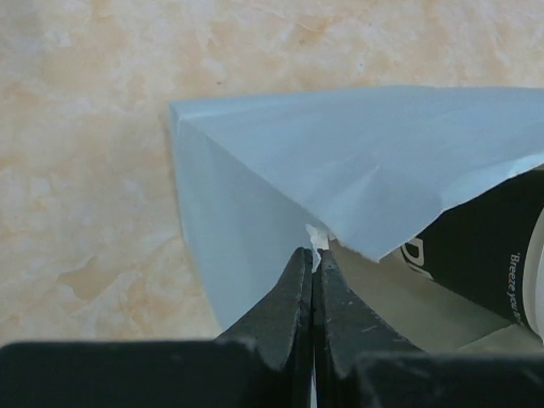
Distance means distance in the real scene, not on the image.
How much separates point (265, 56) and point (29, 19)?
201mm

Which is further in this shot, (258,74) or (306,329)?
(258,74)

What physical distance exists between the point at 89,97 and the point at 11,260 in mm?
141

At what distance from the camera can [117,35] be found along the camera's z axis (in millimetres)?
416

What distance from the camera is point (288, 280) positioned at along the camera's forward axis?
11.5 centimetres

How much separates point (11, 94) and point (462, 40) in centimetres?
46.3

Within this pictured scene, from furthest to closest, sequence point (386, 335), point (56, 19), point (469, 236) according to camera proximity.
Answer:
1. point (56, 19)
2. point (469, 236)
3. point (386, 335)

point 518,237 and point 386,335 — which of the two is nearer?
point 386,335

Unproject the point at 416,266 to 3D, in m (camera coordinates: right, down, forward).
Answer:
(0.083, 0.036, 0.260)

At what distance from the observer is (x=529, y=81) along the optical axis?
0.54 meters

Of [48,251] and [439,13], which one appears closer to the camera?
[48,251]

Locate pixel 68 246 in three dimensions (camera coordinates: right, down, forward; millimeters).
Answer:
(-152, 32, 362)

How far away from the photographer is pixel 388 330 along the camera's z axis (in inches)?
3.28

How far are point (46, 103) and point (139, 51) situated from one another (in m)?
0.09

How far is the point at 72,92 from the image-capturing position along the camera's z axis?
1.289ft

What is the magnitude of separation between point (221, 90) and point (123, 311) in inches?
8.16

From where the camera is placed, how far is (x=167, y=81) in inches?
16.39

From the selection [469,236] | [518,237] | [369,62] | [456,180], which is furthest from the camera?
[369,62]

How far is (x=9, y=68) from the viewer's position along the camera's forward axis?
0.39 metres

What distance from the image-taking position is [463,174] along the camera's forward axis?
127 mm

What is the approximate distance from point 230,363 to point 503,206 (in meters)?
0.20

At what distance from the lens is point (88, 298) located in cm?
35.6

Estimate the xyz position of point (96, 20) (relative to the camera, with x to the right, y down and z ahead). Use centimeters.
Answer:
(-15.1, -15.9, 41.5)
